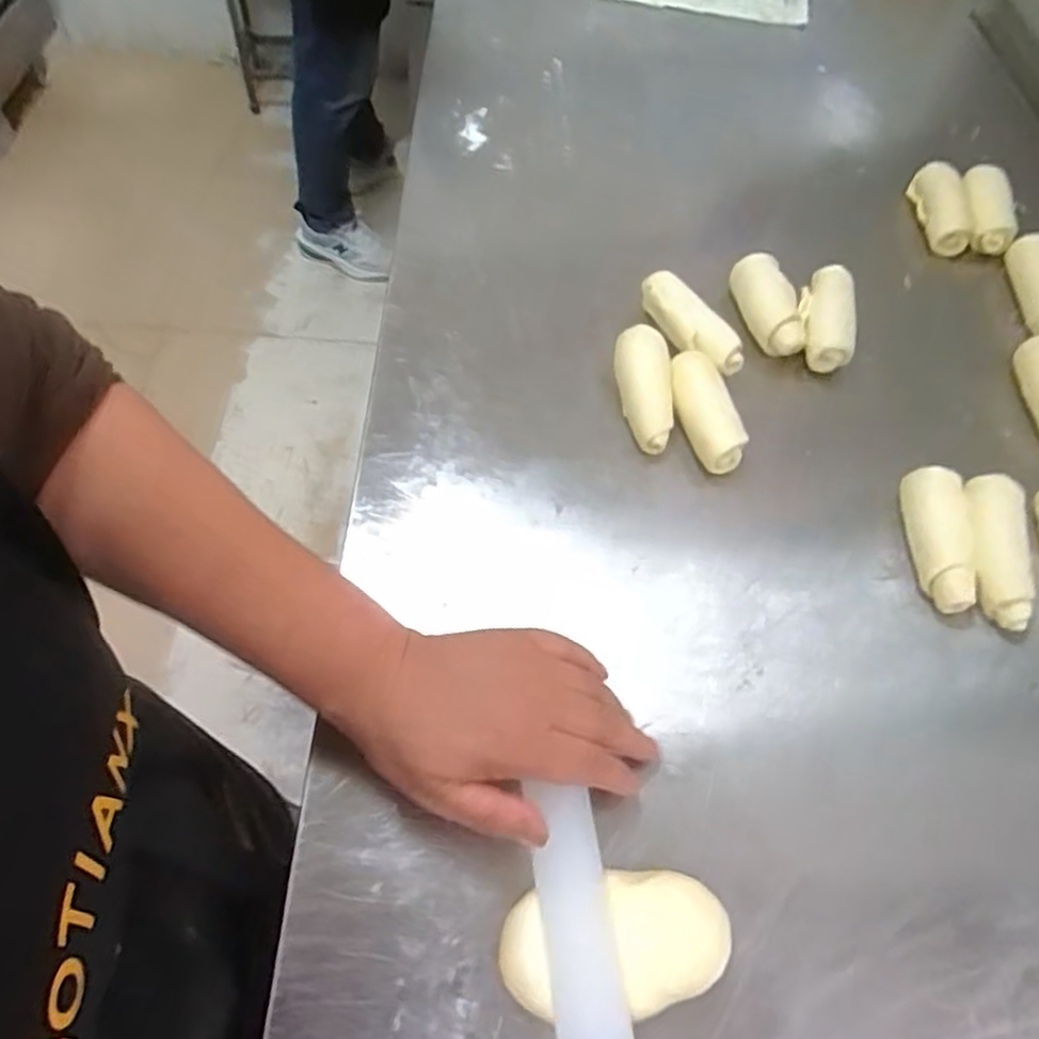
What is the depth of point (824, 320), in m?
0.564
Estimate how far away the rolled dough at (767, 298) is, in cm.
57.8
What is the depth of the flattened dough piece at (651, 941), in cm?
35.0
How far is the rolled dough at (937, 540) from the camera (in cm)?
48.1
